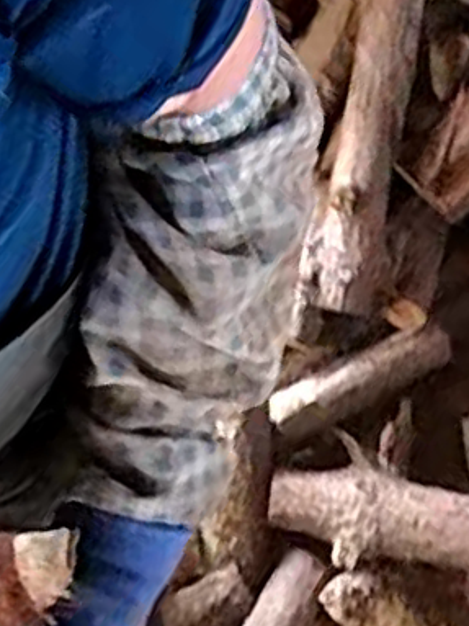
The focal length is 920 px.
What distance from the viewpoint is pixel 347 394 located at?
1.42m

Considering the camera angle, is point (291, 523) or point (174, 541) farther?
point (291, 523)

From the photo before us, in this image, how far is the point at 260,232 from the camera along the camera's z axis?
42.7 centimetres

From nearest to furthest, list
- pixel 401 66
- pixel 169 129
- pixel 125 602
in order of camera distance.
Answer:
pixel 169 129 → pixel 125 602 → pixel 401 66

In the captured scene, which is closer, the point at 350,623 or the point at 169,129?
the point at 169,129

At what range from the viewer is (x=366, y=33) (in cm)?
126.6

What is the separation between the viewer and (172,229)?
0.41m

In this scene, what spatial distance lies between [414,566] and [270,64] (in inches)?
41.94

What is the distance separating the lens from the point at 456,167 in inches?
52.68

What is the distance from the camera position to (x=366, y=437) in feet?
4.59

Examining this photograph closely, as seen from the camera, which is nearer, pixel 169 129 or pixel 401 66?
pixel 169 129

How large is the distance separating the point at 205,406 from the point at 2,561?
0.351 ft

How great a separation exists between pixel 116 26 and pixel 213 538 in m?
1.13

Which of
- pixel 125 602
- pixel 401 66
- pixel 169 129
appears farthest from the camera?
pixel 401 66

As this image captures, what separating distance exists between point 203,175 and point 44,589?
195 millimetres

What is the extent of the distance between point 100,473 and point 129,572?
0.05 meters

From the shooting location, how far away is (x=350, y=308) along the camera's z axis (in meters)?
1.33

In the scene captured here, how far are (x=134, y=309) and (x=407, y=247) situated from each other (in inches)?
42.32

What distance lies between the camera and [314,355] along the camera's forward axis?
4.912 feet

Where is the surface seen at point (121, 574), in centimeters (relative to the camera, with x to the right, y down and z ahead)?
(-5.2, 12.0, 46.2)

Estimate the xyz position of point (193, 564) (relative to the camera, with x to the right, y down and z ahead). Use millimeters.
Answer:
(-52, 339, 1341)

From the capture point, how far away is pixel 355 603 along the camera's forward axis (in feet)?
4.31

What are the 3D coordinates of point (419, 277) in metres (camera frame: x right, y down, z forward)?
(0.292, -0.058, 1.446)
